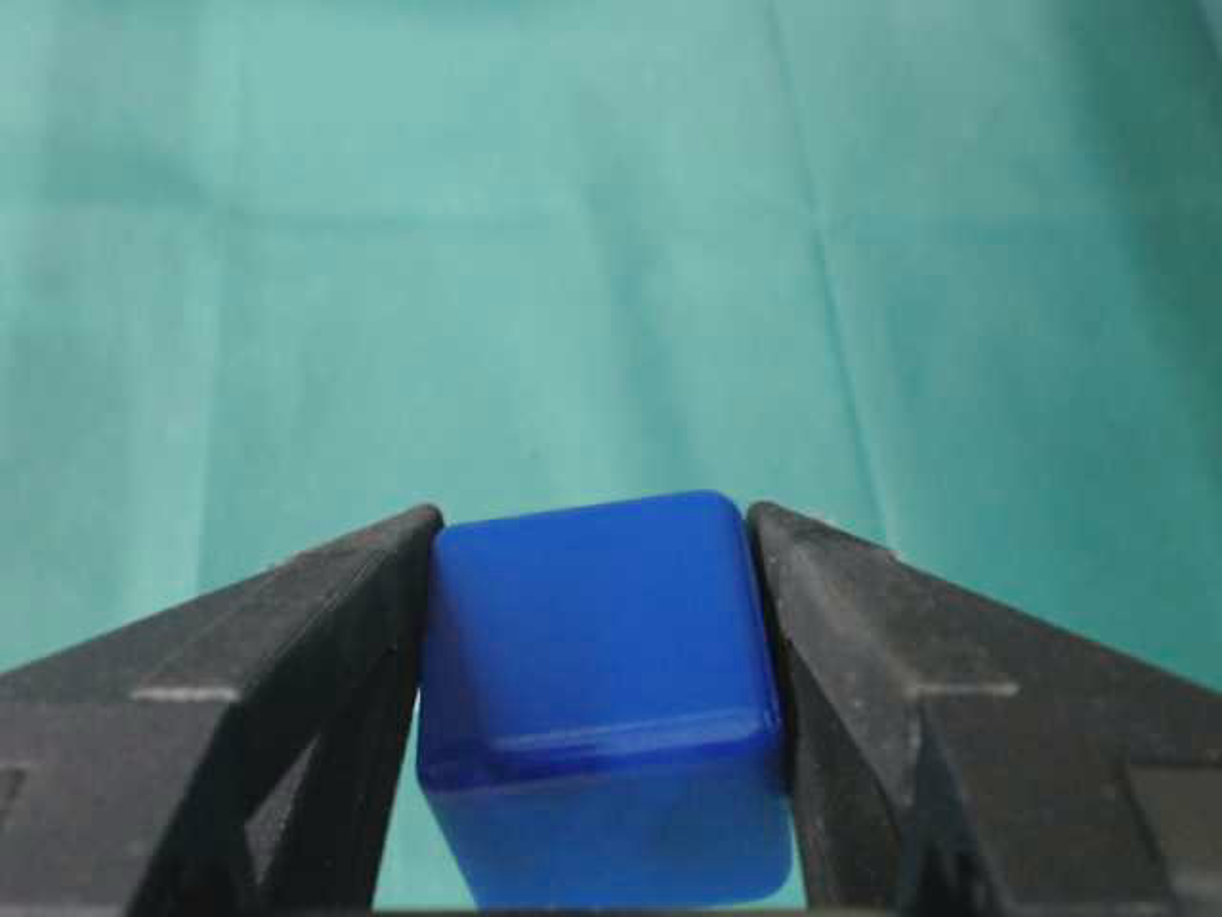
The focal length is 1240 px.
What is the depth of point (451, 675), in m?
0.131
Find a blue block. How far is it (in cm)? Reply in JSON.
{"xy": [600, 755], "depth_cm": 12.4}
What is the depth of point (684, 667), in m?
0.129
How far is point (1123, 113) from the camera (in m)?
0.536
